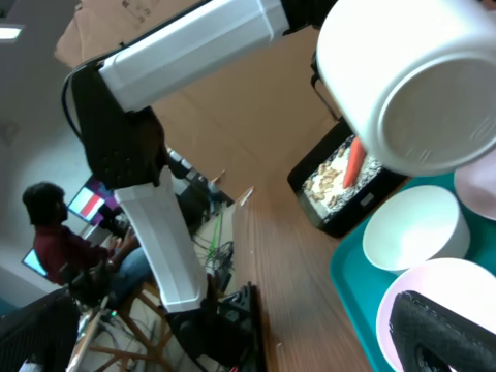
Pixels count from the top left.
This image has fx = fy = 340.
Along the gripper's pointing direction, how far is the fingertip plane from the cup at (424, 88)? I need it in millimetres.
44 millimetres

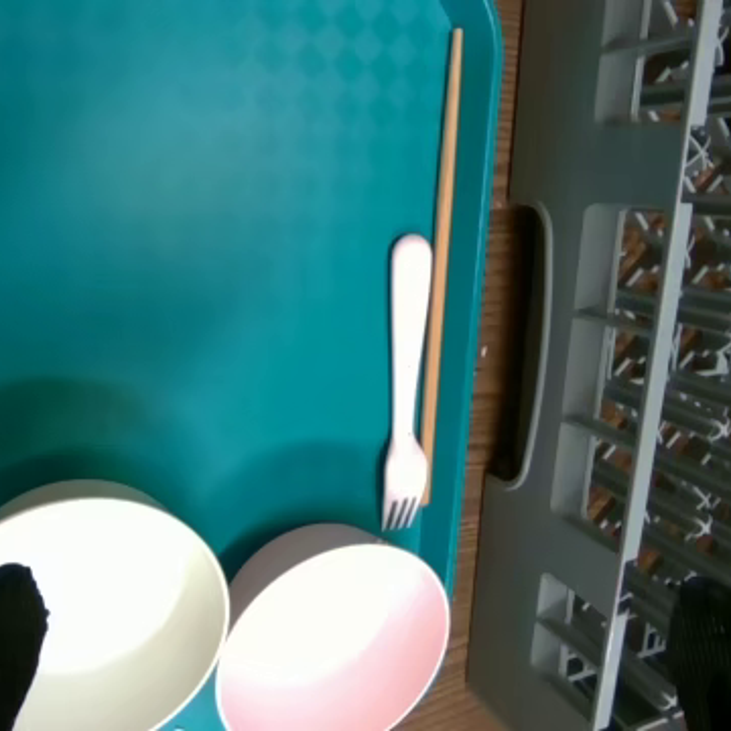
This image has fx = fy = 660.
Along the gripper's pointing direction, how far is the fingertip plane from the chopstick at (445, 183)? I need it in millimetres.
256 millimetres

